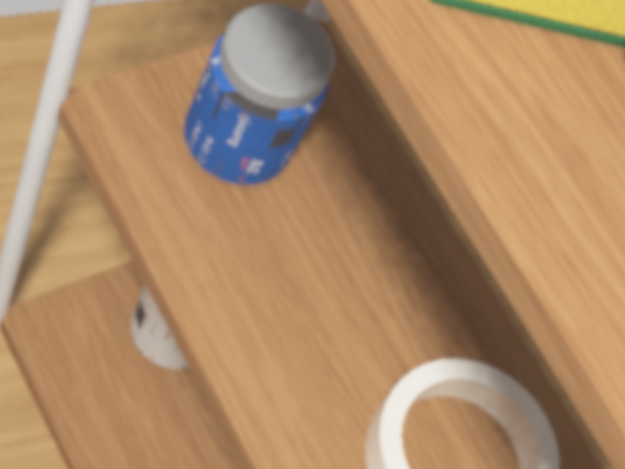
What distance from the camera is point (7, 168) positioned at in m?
1.169

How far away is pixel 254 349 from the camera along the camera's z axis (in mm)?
809

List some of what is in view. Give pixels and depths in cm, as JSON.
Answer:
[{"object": "jar", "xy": [258, 94], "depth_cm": 77.8}]

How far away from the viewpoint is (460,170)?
1.756 ft

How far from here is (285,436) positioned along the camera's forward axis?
0.791m

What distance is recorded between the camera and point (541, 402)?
846 mm

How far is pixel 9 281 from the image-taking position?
103.8 centimetres

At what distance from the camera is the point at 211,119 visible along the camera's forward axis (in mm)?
813

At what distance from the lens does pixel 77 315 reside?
3.644 ft
